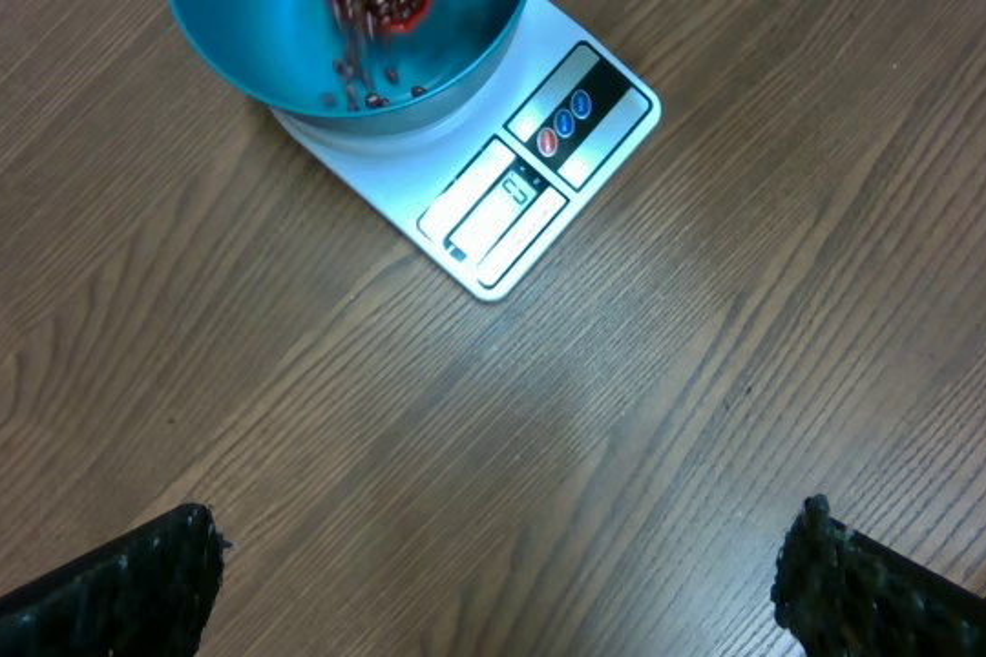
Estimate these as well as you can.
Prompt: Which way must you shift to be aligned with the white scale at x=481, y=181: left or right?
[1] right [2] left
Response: 2

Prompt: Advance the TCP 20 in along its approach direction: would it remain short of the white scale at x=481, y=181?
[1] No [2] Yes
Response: 1

